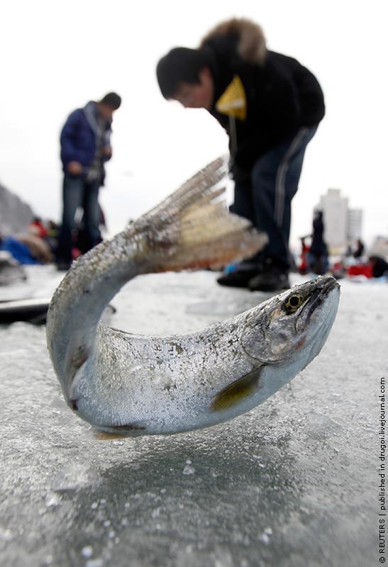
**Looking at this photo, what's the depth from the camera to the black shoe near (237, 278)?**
Maybe 2922mm.

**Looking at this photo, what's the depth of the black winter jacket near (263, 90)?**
Maybe 2575mm.

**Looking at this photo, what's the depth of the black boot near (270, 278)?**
Maybe 2663mm.

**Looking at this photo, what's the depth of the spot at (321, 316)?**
Maybe 1225mm.

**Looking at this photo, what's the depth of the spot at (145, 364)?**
Maybe 1230mm.

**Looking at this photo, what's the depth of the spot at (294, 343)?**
Maybe 1217mm.

